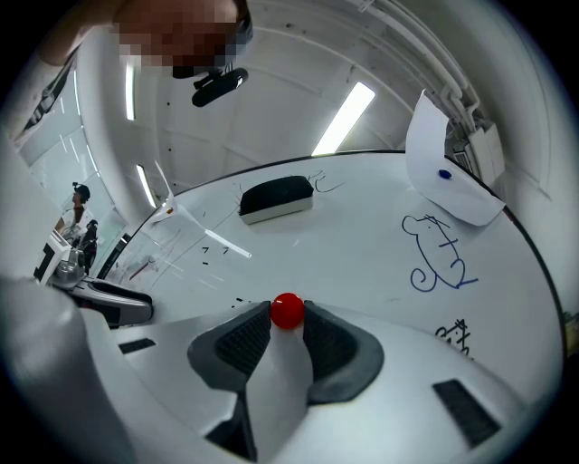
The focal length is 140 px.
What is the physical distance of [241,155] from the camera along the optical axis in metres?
2.266

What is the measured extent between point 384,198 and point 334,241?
0.115 metres

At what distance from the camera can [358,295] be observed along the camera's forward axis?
0.338 feet

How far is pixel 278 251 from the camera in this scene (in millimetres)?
159

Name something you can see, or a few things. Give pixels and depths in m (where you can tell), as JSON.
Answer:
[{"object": "red magnet", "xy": [287, 311], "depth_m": 0.107}, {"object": "paper sheet", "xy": [434, 188]}]

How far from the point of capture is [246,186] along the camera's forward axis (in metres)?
0.329

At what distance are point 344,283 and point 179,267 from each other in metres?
0.238

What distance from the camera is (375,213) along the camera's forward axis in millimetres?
161

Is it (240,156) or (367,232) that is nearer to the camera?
(367,232)

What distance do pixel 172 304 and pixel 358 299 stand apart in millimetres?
222

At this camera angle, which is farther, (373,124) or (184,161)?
(184,161)

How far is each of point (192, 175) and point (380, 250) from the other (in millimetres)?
3763

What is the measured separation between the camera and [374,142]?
4.811ft

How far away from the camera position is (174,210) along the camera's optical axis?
393mm

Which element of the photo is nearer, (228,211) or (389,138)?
(228,211)

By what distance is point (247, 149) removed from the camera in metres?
2.178

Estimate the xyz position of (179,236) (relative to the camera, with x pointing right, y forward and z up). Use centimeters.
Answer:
(-24.0, 25.1, -0.8)

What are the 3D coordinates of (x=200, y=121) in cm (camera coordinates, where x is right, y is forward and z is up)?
(-163.6, 182.1, 204.4)
